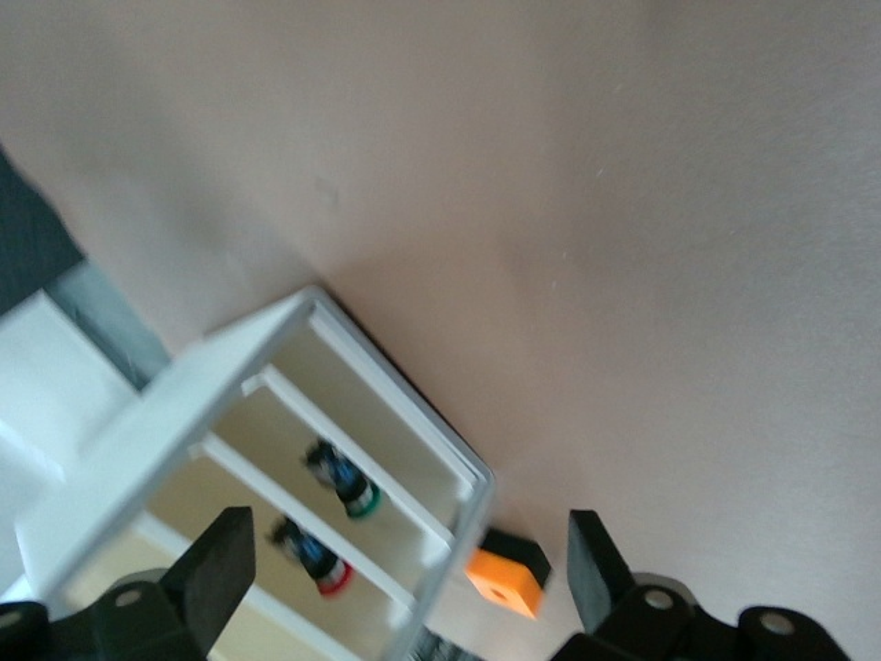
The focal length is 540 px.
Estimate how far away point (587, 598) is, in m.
0.131
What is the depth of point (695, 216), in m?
0.258
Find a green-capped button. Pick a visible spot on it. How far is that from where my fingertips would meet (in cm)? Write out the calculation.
Where the fingertips would meet: pixel (411, 538), depth ≈ 16.4 cm
Green-capped button: pixel (344, 484), depth ≈ 47.7 cm
Forward = object depth - fingertip depth = 47.7 - 16.4 = 31.3 cm
Right of the fingertips ≈ -7.9 cm
Down from the fingertips ≈ 7.0 cm
Straight-line distance = sqrt(forward^2 + right^2 + down^2) = sqrt(31.3^2 + (-7.9)^2 + 7.0^2) = 33.0 cm
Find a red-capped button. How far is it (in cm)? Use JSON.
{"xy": [314, 554], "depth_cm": 45.2}
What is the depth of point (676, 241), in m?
0.273
